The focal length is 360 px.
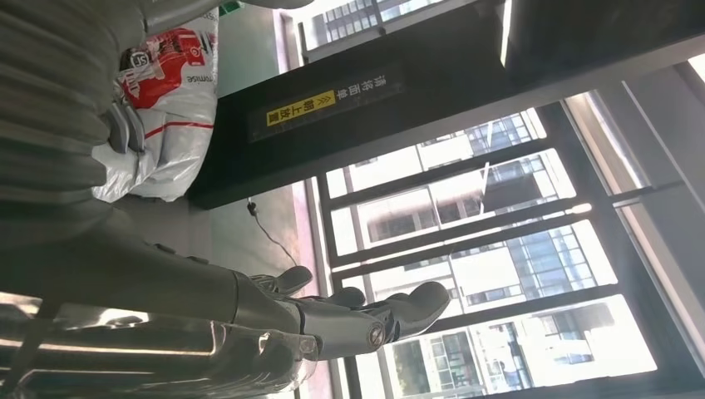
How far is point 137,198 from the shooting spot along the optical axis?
370 mm

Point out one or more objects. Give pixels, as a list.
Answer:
- package (170,92)
- column (332,99)
